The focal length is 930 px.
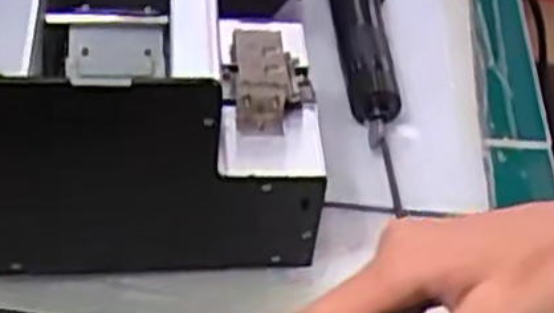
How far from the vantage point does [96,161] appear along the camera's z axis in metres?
0.443

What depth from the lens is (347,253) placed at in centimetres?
52.0

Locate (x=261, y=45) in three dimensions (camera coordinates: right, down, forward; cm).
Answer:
(-0.8, -5.9, 49.6)

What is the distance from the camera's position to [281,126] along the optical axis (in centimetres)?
48.9

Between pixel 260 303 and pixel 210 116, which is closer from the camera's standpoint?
pixel 210 116

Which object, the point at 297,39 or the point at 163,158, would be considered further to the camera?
the point at 297,39

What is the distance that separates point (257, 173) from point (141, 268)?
89mm

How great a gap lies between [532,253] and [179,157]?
185 mm

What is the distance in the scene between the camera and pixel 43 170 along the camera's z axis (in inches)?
17.52

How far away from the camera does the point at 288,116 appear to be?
491mm

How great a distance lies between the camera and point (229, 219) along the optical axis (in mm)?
485

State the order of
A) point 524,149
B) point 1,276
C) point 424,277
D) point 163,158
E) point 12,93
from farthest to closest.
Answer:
point 524,149, point 1,276, point 163,158, point 12,93, point 424,277

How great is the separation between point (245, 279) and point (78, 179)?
0.372 ft

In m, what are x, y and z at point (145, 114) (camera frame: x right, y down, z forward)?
(-0.059, -0.019, 0.423)

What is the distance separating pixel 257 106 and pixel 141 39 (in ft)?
0.228

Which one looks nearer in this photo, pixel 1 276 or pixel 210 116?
pixel 210 116

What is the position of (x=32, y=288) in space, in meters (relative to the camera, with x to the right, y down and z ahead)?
(-0.127, 0.069, 0.502)

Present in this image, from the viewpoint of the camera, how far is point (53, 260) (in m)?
0.493

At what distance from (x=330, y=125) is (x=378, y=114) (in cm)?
3.8

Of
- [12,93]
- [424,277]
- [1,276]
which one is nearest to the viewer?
[424,277]

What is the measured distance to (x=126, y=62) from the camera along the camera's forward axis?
45.9cm

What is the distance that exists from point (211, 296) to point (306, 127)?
106mm

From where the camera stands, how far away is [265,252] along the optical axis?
1.665ft
